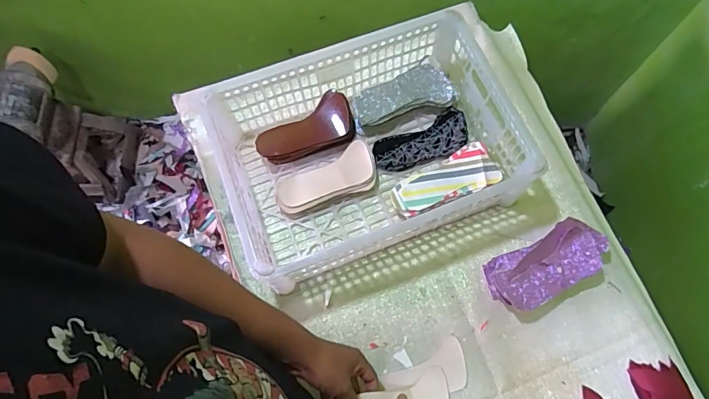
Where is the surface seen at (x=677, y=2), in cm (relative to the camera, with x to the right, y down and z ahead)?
(74.8, -45.4, 100.4)

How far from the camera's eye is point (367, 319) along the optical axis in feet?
2.25

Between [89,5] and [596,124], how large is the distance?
152.3cm

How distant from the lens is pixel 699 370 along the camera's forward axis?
1003 millimetres

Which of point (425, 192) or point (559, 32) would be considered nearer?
point (425, 192)

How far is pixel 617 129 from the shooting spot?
135.7 centimetres

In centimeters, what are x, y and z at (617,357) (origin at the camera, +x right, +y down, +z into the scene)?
(39.8, 23.9, 64.5)

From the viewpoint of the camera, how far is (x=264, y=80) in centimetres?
69.2

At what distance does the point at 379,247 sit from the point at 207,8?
2.610ft

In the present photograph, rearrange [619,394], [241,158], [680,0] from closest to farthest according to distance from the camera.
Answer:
1. [619,394]
2. [241,158]
3. [680,0]

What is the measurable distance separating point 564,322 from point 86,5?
1302mm

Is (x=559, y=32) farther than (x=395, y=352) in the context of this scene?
Yes

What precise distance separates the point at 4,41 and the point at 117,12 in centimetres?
37.8

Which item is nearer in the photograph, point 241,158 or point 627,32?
point 241,158

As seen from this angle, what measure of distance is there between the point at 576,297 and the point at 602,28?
0.78 meters

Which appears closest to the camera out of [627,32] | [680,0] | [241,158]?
[241,158]

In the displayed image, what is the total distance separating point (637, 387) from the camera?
62.6cm

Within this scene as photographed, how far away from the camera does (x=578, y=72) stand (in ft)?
4.11

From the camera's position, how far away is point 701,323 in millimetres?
1023

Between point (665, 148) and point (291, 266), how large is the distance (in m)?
1.10

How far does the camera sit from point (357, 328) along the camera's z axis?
0.68 meters

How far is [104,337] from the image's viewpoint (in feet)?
0.83

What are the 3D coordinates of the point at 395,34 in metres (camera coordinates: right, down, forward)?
(0.067, -0.265, 0.709)
